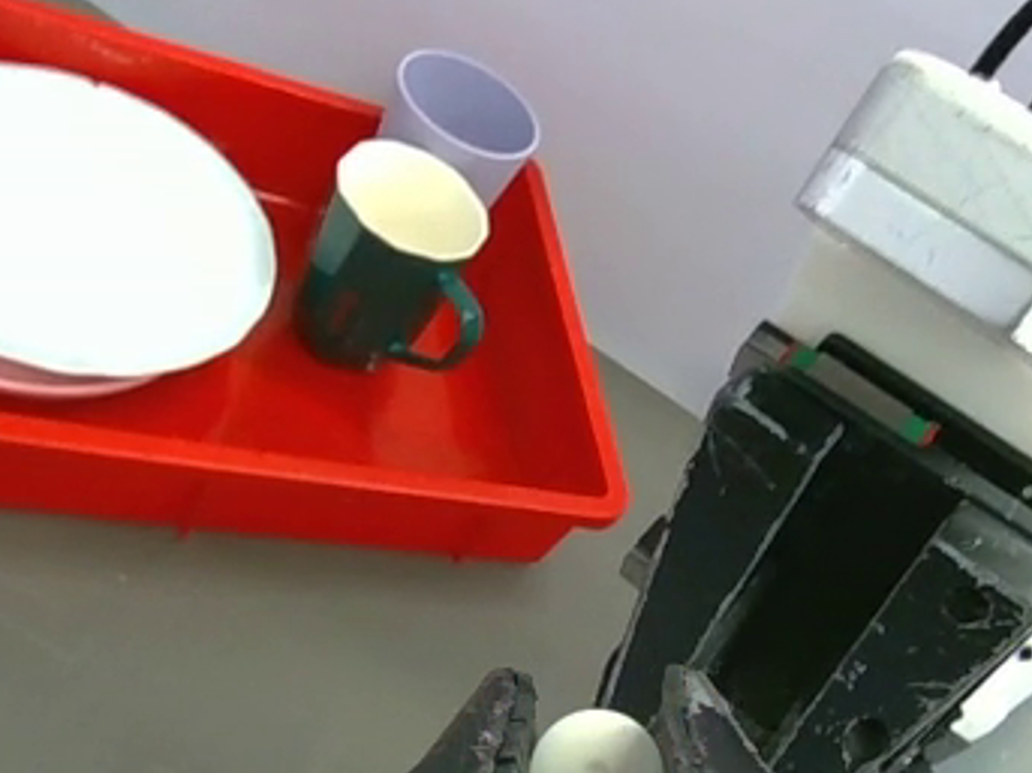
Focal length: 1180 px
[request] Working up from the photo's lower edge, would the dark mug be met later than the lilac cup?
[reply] no
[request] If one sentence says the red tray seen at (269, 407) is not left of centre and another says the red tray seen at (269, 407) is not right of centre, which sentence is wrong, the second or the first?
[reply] the first
